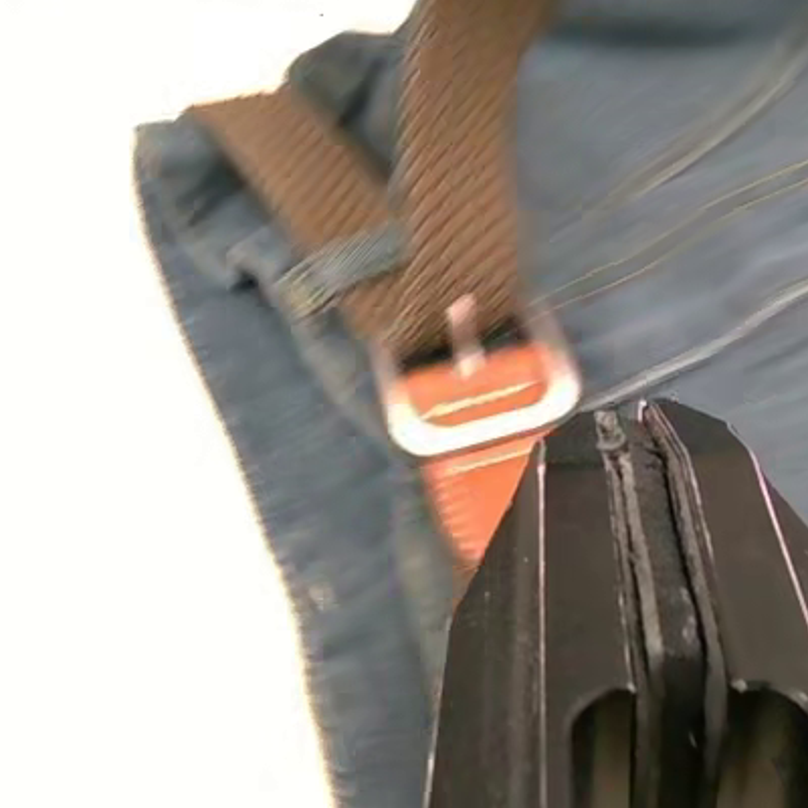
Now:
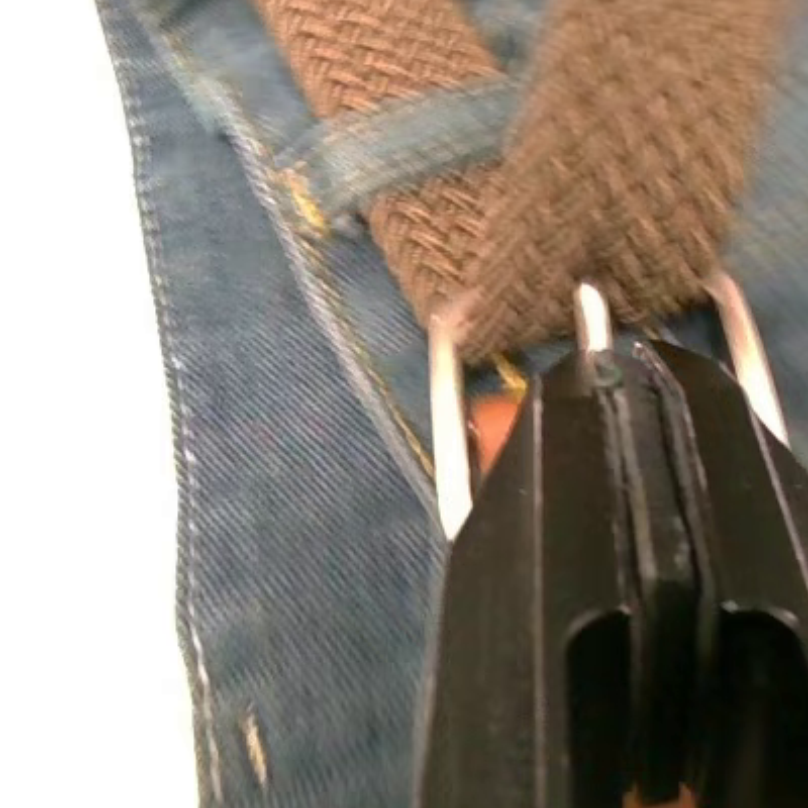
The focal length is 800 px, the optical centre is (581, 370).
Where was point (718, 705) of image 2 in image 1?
on the gripper
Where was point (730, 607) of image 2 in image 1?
on the gripper
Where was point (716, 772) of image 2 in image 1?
on the gripper
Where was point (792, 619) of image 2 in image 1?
on the gripper
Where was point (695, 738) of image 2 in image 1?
on the gripper
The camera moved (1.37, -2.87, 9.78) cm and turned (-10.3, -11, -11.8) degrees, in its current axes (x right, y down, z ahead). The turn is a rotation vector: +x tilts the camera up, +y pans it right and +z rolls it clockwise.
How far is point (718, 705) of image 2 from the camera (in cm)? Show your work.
Match in image 1: it moves with the camera, so can't triangulate
Depth ≈ 6.1 cm
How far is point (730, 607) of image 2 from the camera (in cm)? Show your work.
Match in image 1: it moves with the camera, so can't triangulate
Depth ≈ 5.6 cm
